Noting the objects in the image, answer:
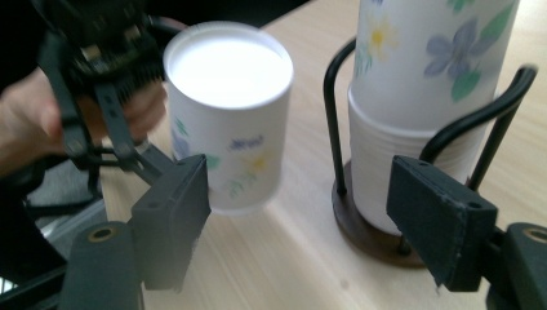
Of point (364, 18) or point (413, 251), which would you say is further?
point (413, 251)

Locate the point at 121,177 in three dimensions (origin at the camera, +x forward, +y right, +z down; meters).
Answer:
(0.334, -0.180, 0.027)

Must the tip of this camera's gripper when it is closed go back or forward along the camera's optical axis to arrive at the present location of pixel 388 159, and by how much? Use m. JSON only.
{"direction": "forward", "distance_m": 0.038}

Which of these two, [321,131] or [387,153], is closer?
[387,153]

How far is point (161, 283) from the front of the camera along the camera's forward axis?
0.068m

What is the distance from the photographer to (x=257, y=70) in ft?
0.389

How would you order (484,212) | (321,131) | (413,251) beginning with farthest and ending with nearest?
(321,131), (413,251), (484,212)

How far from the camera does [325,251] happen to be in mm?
217

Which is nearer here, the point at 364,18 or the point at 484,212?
the point at 484,212

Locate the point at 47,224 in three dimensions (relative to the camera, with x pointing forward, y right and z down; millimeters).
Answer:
(1207, -980, 302)

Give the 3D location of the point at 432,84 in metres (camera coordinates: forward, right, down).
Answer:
(0.115, 0.066, -0.029)

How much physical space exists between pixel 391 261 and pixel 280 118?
0.450 feet

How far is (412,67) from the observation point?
0.113 meters

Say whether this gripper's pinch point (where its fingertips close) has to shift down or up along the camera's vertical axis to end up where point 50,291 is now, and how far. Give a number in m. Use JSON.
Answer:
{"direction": "down", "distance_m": 0.021}

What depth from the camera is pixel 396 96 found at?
12.4 centimetres

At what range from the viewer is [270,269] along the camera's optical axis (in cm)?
21.8

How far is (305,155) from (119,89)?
175 mm

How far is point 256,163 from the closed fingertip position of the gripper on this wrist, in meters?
0.032

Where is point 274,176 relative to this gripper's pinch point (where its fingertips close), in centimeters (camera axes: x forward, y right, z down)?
(4.7, -0.8, 0.6)

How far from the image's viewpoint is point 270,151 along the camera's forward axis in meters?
0.138

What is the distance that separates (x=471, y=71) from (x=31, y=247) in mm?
527

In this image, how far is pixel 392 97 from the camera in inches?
4.93

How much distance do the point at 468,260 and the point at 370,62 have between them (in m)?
0.089

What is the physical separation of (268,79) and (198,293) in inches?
7.24

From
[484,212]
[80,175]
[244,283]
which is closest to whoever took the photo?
[484,212]

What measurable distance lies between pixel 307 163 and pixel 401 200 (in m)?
0.189

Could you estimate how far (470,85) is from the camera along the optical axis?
115mm
